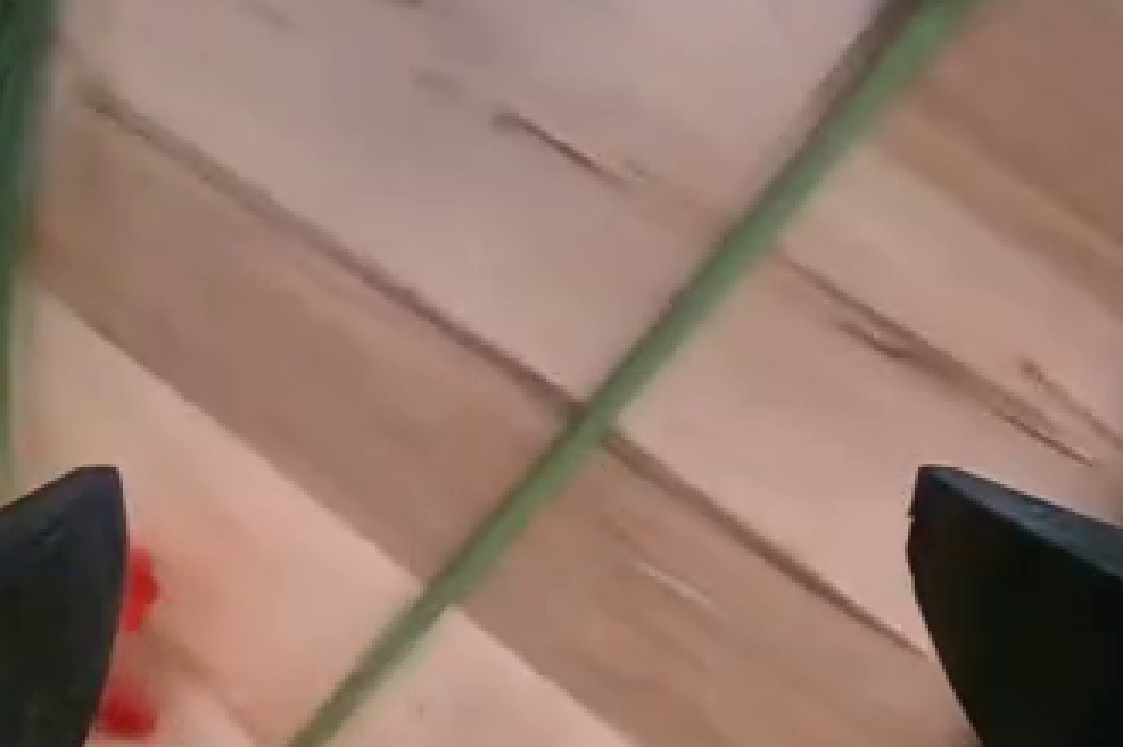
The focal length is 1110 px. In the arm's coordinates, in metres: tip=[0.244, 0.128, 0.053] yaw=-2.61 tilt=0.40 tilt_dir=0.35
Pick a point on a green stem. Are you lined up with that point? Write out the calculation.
Green stem: pixel (612, 400)
Spot straight below the gripper: (665, 330)
Offset right in the picture ~ -0.007 m
Offset up in the picture ~ -0.012 m
Picture right, in the arm's axes = (cos(yaw), sin(yaw)) = (cos(-2.61), sin(-2.61)) = (-0.862, -0.507)
Picture up, in the arm's axes = (-sin(yaw), cos(yaw)) = (0.507, -0.862)
Move = offset right * picture right + offset up * picture up = -0.007 * (-0.862, -0.507) + (-0.012) * (0.507, -0.862) = (0.000, 0.014) m
Goal = tip + move = (0.244, 0.128) + (0.000, 0.014) = (0.244, 0.142) m
Length of the move = sqrt(0.000**2 + 0.014**2) = 0.014 m
Lined up (within 0.02 m)? 0.014 < 0.02, so yes
